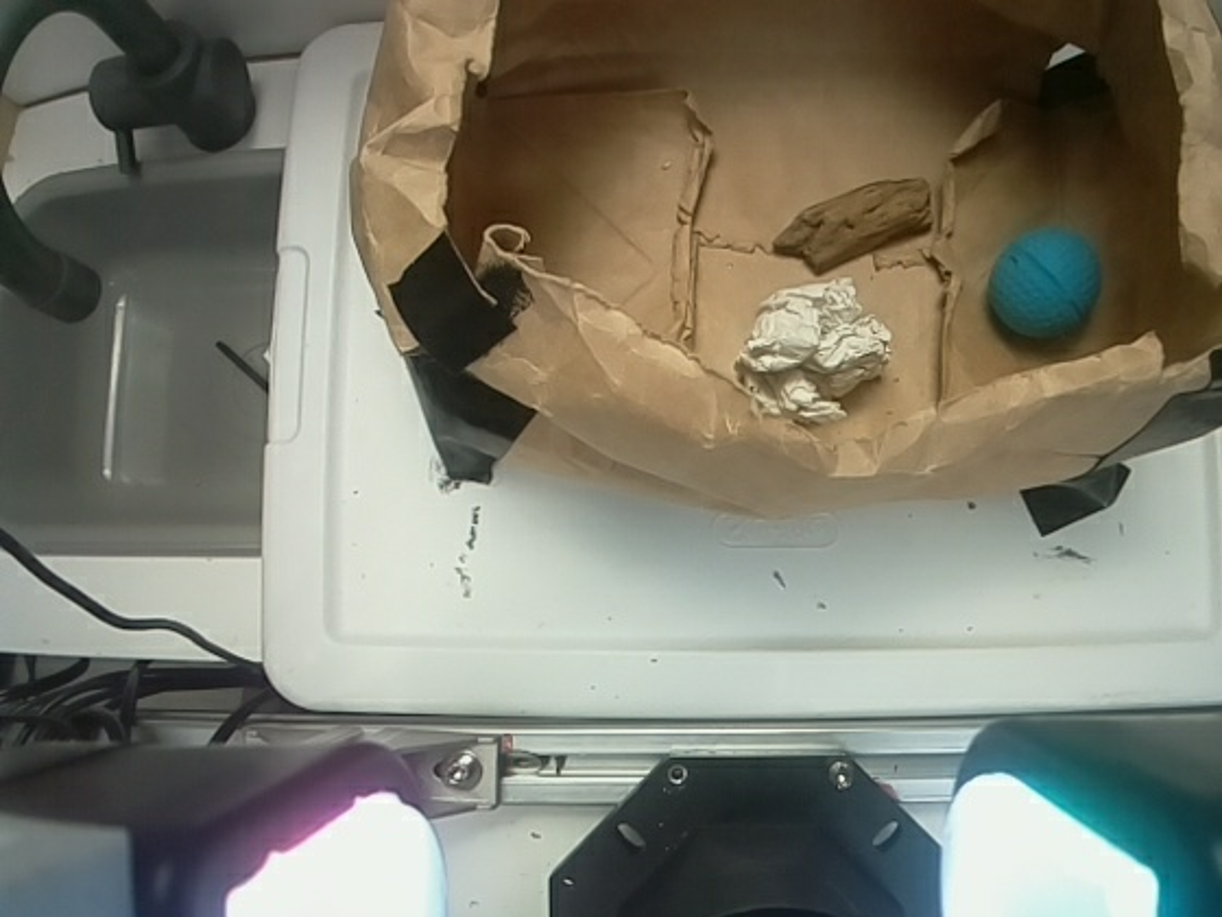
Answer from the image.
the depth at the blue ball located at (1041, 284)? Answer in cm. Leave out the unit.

25.7

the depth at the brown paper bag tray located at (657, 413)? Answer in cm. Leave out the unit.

16.4

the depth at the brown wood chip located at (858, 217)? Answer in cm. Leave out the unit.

27.7

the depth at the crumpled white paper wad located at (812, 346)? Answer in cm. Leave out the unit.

24.6

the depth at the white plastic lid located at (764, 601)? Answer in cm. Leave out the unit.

28.3

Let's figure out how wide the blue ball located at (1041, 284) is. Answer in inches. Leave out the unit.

1.5

